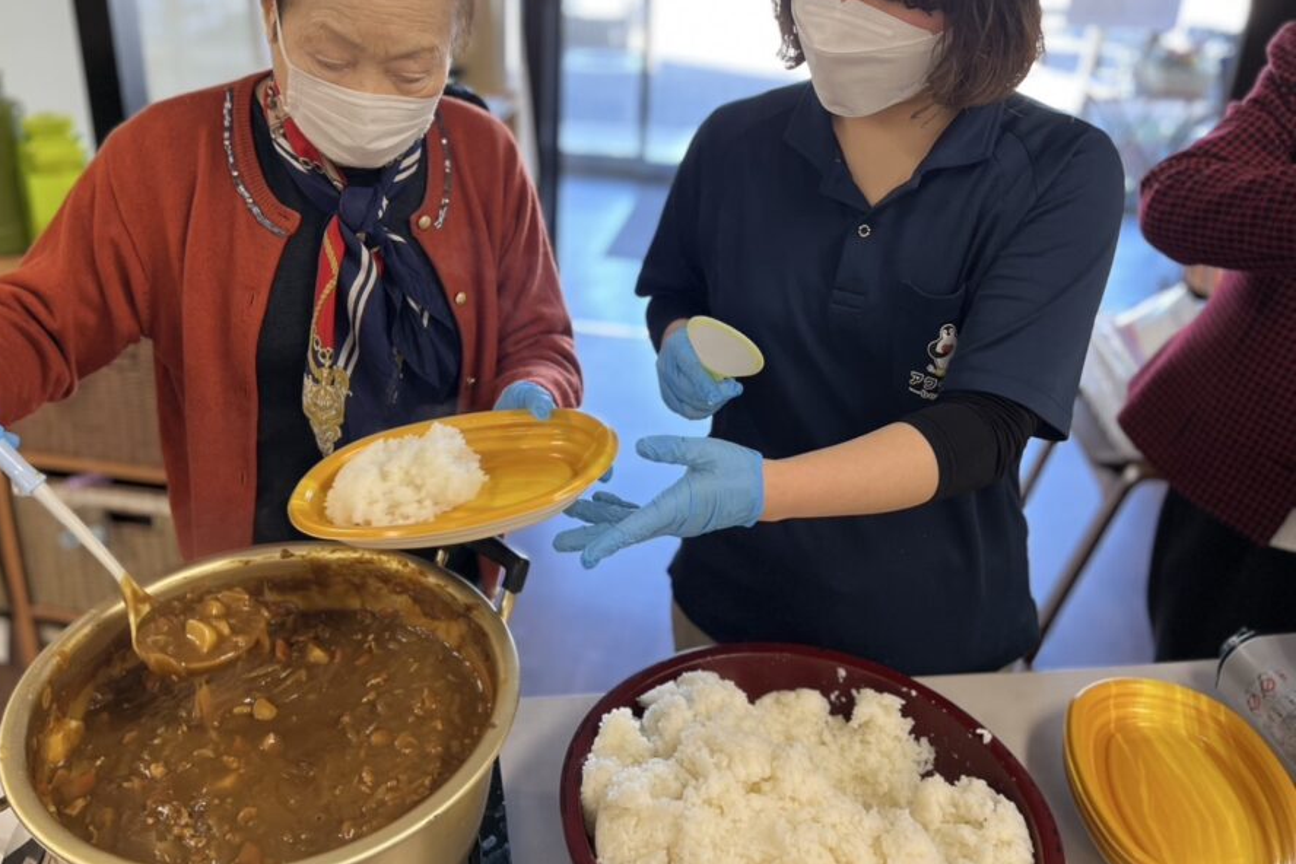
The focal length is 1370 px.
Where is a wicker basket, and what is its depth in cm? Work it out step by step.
Position in the image: (114, 527)
Edges: (25, 569), (170, 518)
Span in pixels = √((170 - 25)² + (569 - 518)²) = 154 px
True span ≈ 21.0 cm
Distance = focal length · true span / span in pixels = 1370 · 21.0 / 154 = 186.8 cm
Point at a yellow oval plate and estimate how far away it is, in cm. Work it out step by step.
Position in the image: (510, 485)
Edges: (288, 517), (615, 447)
Span in pixels = √((615 - 288)² + (517 - 447)²) = 334 px
True span ≈ 25.8 cm
Distance = focal length · true span / span in pixels = 1370 · 25.8 / 334 = 105.8 cm
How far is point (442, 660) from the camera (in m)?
0.996
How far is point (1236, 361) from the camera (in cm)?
145.2
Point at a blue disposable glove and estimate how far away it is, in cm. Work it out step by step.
Position in the image: (676, 505)
Edges: (553, 545), (762, 464)
Span in pixels = √((762 - 553)² + (545 - 464)²) = 224 px
True span ≈ 16.0 cm
Distance = focal length · true span / span in pixels = 1370 · 16.0 / 224 = 97.9 cm
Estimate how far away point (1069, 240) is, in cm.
105.9
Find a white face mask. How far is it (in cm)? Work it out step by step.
Position in the image: (353, 118)
Edges: (283, 94), (413, 140)
Span in pixels = √((413 - 283)² + (140 - 94)²) = 138 px
True span ≈ 11.4 cm
Distance = focal length · true span / span in pixels = 1370 · 11.4 / 138 = 113.2 cm
